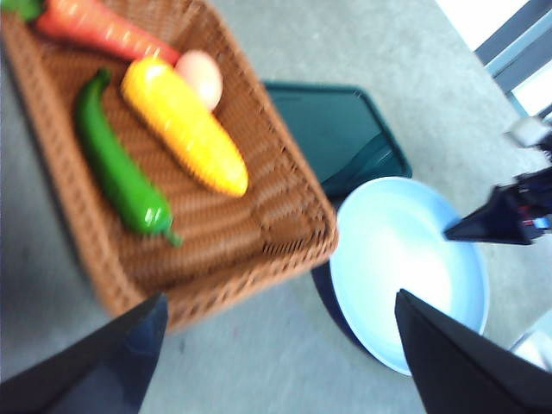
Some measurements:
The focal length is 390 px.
1. With x increasing rightward, is the step dx from the yellow corn to the image centre positive?
Yes.
2. For a loop over y counting up from 0 in top-left-origin pixel coordinates, which is reached first, the pinkish ball or the green pepper at (122, 164)?
The pinkish ball.
3. Turned upside down, would this picture show the pinkish ball on the gripper's left?
No.
